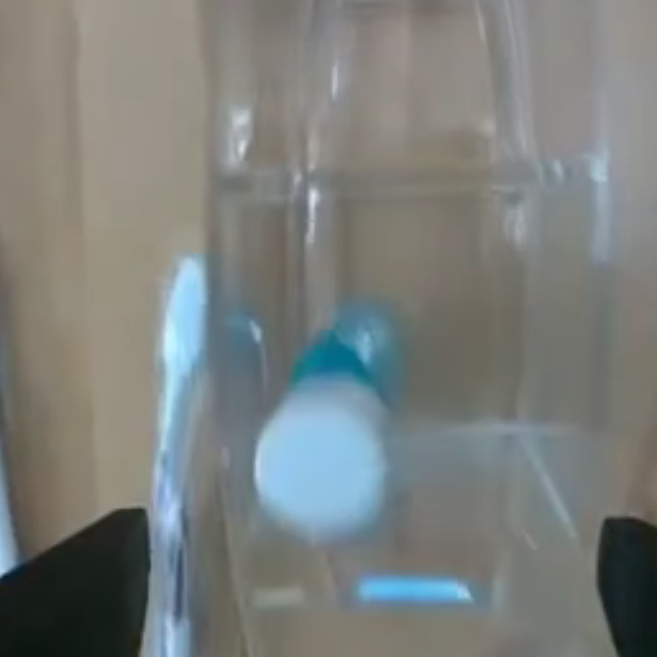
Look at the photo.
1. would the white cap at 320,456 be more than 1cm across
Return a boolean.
True
